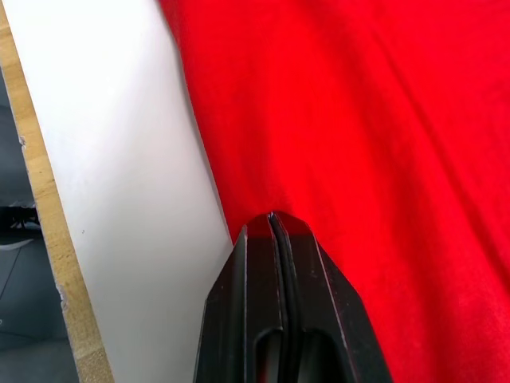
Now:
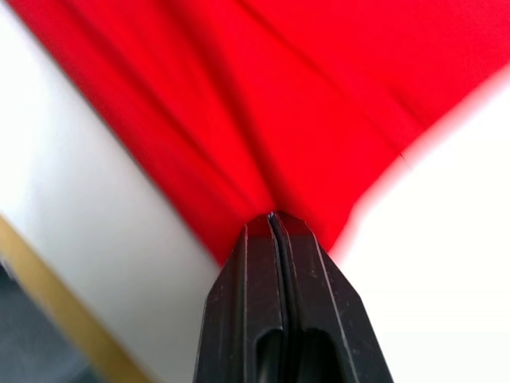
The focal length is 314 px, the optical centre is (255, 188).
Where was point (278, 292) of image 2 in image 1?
on the gripper
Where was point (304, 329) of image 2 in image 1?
on the gripper
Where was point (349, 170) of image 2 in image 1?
out of view
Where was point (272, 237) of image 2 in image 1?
on the gripper
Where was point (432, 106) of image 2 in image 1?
out of view
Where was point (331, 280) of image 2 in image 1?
on the gripper
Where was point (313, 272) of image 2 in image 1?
on the gripper
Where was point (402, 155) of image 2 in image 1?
out of view
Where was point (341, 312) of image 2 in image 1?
on the gripper
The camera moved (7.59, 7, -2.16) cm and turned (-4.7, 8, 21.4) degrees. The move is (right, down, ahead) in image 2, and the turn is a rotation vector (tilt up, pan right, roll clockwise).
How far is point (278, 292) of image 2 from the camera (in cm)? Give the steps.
In image 1: it moves with the camera, so can't triangulate
Depth ≈ 6.1 cm
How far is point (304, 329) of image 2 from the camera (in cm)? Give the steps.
In image 1: it moves with the camera, so can't triangulate
Depth ≈ 5.5 cm
